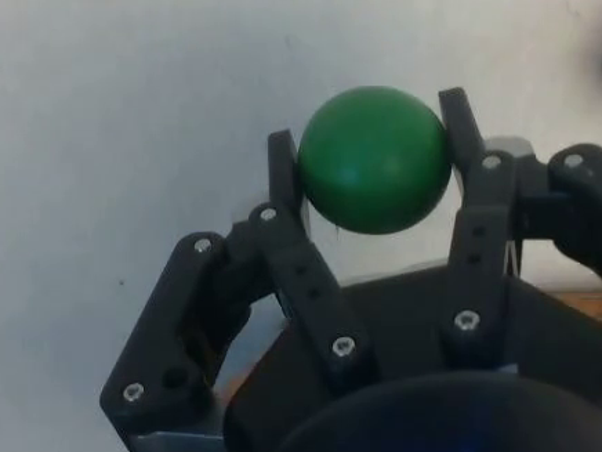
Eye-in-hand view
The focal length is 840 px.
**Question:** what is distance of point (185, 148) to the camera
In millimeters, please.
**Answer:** about 374 mm

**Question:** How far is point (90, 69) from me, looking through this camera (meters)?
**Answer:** about 0.353 m

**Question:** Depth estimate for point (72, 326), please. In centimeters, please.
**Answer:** about 44.1 cm

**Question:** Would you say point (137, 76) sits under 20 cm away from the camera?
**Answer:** nope

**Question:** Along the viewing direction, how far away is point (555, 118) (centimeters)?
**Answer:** about 36.1 cm

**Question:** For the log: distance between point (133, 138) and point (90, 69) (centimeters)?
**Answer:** about 3.5 cm

